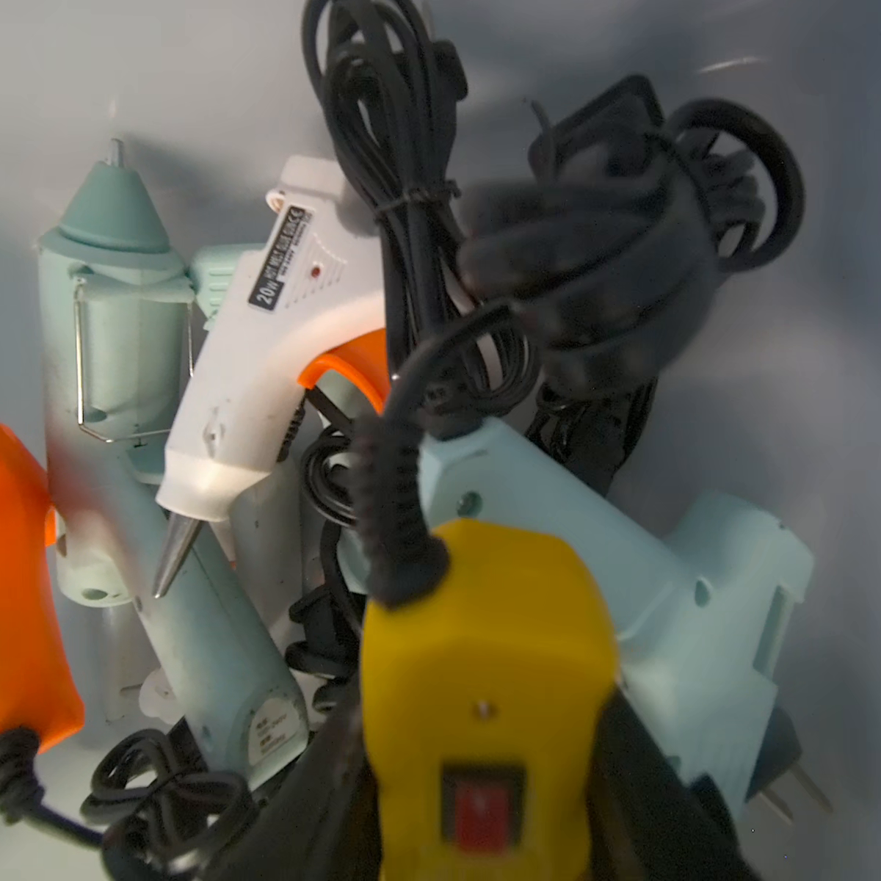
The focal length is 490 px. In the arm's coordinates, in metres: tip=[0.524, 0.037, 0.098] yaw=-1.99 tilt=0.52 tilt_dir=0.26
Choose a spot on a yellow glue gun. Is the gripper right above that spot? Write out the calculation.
Yellow glue gun: pixel (486, 655)
Where the gripper would land: (491, 709)
Error right in the image ≈ 0.008 m
Error up in the image ≈ 0.024 m
Image right, in the arm's axes = (cos(yaw), sin(yaw)) = (cos(-1.99), sin(-1.99)) = (-0.407, -0.913)
Image up, in the arm's axes = (-sin(yaw), cos(yaw)) = (0.913, -0.407)
Move = error right × image right + error up × image up = 0.008 × (-0.407, -0.913) + 0.024 × (0.913, -0.407) = (0.019, -0.017) m
New position = tip + move = (0.524, 0.037) + (0.019, -0.017) = (0.543, 0.020) m
Length of the move = √(0.019² + (-0.017)²) = 0.025 m
Lined up (within 0.02 m)? 0.025 ≥ 0.02, so no
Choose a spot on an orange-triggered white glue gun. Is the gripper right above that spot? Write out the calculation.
Orange-triggered white glue gun: pixel (282, 321)
Where the gripper would land: (491, 709)
Error right in the image ≈ -0.060 m
Error up in the image ≈ 0.073 m
Image right, in the arm's axes = (cos(yaw), sin(yaw)) = (cos(-1.99), sin(-1.99)) = (-0.407, -0.913)
Image up, in the arm's axes = (-sin(yaw), cos(yaw)) = (0.913, -0.407)
Move = error right × image right + error up × image up = -0.060 × (-0.407, -0.913) + 0.073 × (0.913, -0.407) = (0.091, 0.025) m
New position = tip + move = (0.524, 0.037) + (0.091, 0.025) = (0.615, 0.062) m
Length of the move = √(0.091² + 0.025²) = 0.094 m
Lined up (within 0.02 m)? 0.094 ≥ 0.02, so no
